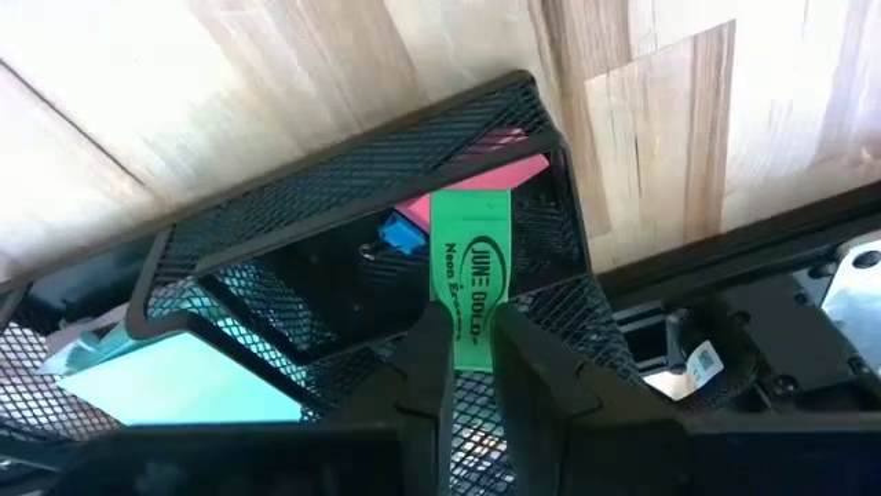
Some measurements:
Q: Let me know the depth of the green eraser. [metres]
A: 0.099
Q: Does the green eraser stretch wider than 0.04 meters? Yes or no?
A: No
Q: Actual length of the green eraser, please. [metres]
A: 0.042
